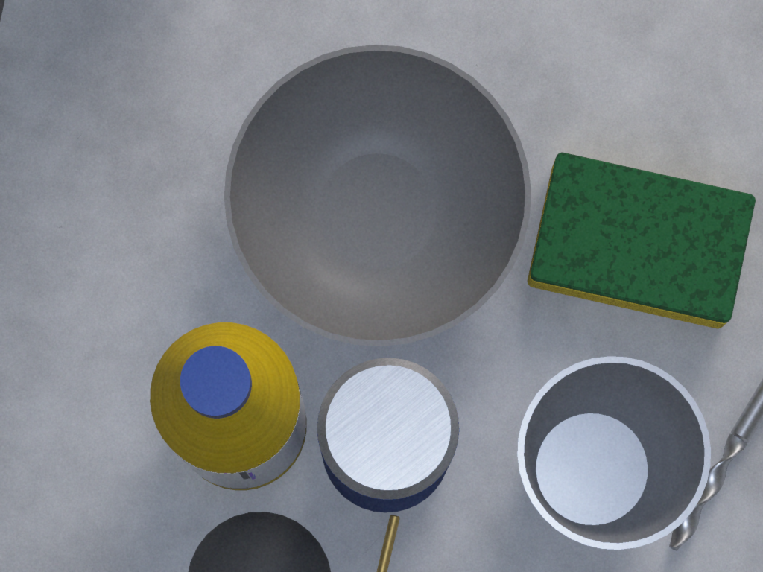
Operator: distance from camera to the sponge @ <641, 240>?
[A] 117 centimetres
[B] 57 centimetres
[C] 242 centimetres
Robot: A
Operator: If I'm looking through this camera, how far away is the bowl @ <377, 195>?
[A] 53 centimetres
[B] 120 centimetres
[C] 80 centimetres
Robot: B
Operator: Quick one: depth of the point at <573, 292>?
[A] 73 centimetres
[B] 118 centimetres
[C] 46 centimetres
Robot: B
